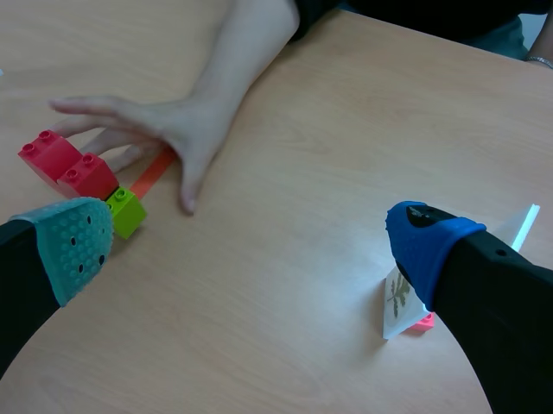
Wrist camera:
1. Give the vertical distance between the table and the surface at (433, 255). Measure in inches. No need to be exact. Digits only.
9
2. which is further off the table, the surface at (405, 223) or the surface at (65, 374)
surface at (405, 223)
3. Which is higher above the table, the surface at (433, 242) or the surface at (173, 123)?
surface at (433, 242)
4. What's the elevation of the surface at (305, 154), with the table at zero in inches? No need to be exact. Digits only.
0
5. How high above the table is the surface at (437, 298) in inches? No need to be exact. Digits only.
9
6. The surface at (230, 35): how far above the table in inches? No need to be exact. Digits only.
3
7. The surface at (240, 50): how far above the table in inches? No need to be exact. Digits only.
3
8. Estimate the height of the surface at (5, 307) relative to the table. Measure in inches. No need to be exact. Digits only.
9
